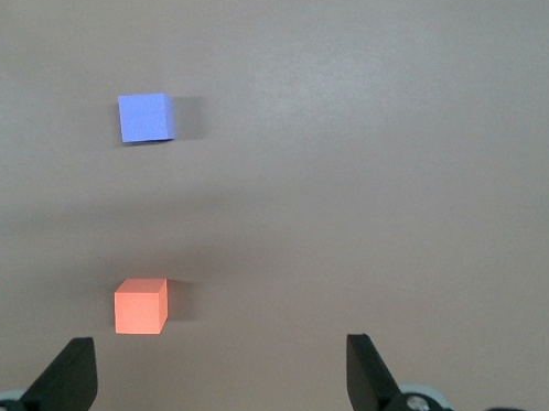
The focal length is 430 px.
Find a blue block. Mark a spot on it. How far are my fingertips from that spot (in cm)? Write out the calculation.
Where the fingertips would meet: at (221, 343), depth: about 16.4 cm
Blue block: at (144, 114), depth: about 55.0 cm
Ahead = object depth - fingertip depth = 55.0 - 16.4 = 38.6 cm
Right of the fingertips: about -12.4 cm
Down from the fingertips: about -15.5 cm
Distance = sqrt(ahead^2 + right^2 + down^2) = sqrt(38.6^2 + (-12.4)^2 + (-15.5)^2) = 43.4 cm
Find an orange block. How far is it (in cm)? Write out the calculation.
Pixel: (140, 296)
Edges: (141, 279), (141, 333)
Size in pixels = 333 - 279 = 54 px
Physical size: about 7.7 cm
Distance = focal length * physical size / size in pixels = 430 * 7.7 / 54 = 61.3 cm
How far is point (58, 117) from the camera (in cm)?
61.4
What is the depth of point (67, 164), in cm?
62.4
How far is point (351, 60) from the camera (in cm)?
59.9
